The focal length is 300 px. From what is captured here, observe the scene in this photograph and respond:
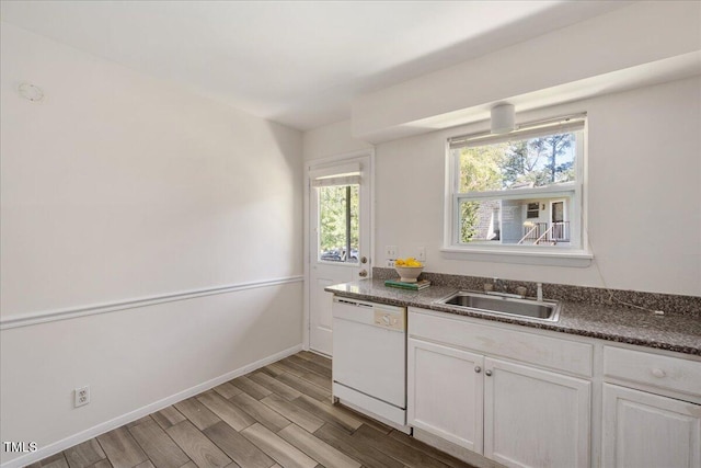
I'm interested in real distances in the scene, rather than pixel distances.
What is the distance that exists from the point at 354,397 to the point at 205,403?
1207 millimetres

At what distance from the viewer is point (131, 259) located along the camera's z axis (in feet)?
7.26

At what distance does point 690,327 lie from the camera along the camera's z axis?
4.82ft

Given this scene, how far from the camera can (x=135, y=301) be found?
7.29 ft

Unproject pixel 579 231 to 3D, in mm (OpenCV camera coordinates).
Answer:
(1508, -14, 2002)

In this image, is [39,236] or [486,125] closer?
[39,236]

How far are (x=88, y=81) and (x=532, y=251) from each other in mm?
3225

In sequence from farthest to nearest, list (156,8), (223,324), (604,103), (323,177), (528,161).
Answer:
1. (323,177)
2. (223,324)
3. (528,161)
4. (604,103)
5. (156,8)

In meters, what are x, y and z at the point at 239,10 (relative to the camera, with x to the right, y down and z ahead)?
(-0.59, -1.18, 1.61)

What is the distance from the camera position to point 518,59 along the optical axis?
188 centimetres

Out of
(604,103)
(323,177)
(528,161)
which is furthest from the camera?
(323,177)

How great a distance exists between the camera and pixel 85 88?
6.58ft

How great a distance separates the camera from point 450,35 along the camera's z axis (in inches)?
71.5

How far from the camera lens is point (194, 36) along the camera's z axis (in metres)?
1.83

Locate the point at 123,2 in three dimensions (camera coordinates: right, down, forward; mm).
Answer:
(-1161, -1181, 1557)

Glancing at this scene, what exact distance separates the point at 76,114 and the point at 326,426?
2677mm

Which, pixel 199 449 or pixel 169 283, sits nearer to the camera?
pixel 199 449

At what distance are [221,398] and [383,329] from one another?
5.00ft

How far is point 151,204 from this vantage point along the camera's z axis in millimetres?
2318

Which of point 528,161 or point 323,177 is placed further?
point 323,177

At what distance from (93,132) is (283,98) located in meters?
1.39

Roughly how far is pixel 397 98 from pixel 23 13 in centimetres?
227

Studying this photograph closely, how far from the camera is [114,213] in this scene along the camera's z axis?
83.7 inches
